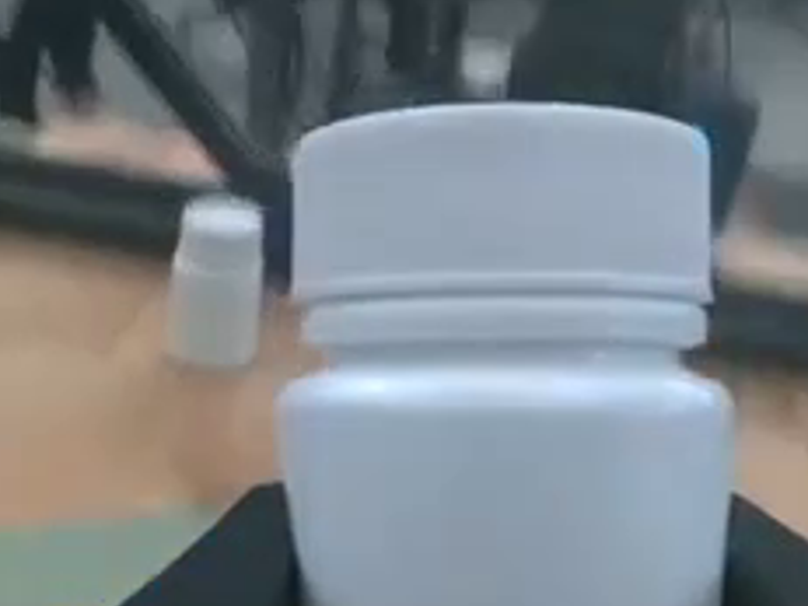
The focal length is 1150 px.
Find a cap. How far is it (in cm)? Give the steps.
Position in the image: (459, 201)
Edges: (295, 204), (708, 204)
Span in the image = 708 - 295 = 413 px
True span ≈ 3.3 cm
Distance = focal length × true span / span in the image = 1150 × 3.3 / 413 = 9.2 cm
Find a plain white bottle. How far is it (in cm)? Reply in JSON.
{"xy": [505, 432], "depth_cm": 8.1}
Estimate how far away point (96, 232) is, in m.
0.622
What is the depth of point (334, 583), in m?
0.087
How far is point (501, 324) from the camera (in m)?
0.084
